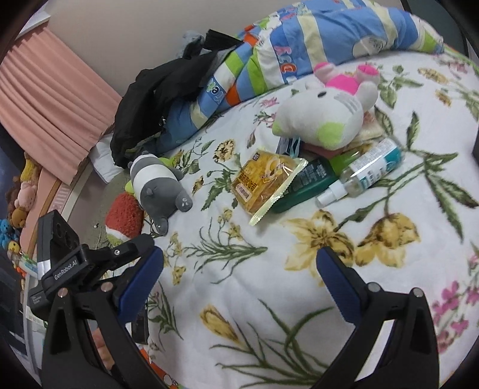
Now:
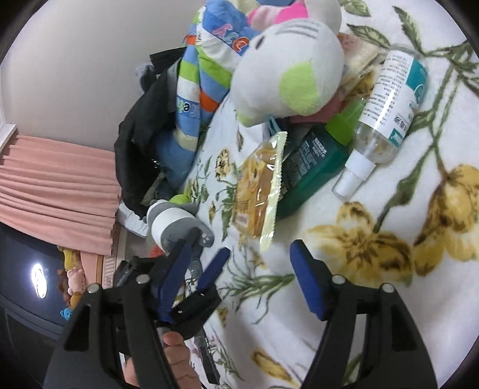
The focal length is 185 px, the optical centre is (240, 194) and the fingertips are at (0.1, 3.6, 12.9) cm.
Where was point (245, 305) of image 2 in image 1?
[210, 266]
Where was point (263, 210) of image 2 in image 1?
[266, 198]
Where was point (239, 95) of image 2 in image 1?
[286, 113]
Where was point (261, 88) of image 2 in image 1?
[307, 119]
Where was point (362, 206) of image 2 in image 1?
[331, 215]
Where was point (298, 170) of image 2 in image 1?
[301, 181]
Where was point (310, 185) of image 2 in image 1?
[307, 192]
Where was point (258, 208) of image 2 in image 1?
[262, 195]
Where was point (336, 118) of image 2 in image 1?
[336, 159]
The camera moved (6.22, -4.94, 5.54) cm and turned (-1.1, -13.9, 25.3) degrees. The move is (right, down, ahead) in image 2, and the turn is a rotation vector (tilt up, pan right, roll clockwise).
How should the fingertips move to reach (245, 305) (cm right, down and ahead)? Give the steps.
Same point in image 1: (210, 266)
Lens distortion: too large to triangulate
Depth by eye ≈ 22.6 cm
Right of the camera ≈ 0.7 cm
Down from the camera ≈ 15.7 cm
Offset = (right, down, depth) - fingertips = (0.7, 15.7, 22.6) - (0.1, 3.6, 12.9) = (0.6, 12.1, 9.7) cm
Between the fingers? no
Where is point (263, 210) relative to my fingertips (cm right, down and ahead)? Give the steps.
Same point in image 1: (266, 198)
Lens distortion: small
Corrected for the turn = (266, 198) rotated by (1.1, 13.9, -25.3) degrees = (311, 172)
Disparity in x = 311 - 263 = 48 px
Pixels from centre = 311 - 240 = 71 px
Depth = (focal length * move right - pixels from centre * move ahead) / disparity = (185 * 6.22 - 71 * 5.54) / 48 = (1150.7 - 393.34) / 48 = 757.36 / 48 = 15.8 cm
Right of the camera = (x - centre x) * depth / focal length = (263 - 240) * 15.8 / 185 = 2.0 cm
Down from the camera = (y - centre y) * depth / focal length = (210 - 194) * 15.8 / 185 = 1.4 cm
Offset = (right, down, depth) - fingertips = (2.0, 1.4, 15.8) - (0.1, 3.6, 12.9) = (1.9, -2.2, 2.9) cm
Between the fingers? no
